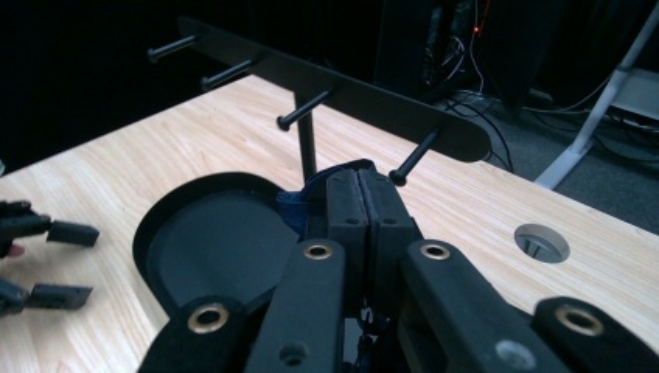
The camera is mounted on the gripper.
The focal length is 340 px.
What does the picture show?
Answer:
A black robot gripper reaches over a light wooden table toward a black stand with a row of pegs and a round-edged tray at its base.
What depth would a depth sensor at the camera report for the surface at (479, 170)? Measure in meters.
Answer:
around 0.416 metres
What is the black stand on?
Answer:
The black stand is on the light wooden table.
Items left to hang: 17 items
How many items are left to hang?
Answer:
17 items
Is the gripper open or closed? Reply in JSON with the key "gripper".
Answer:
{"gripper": "closed"}
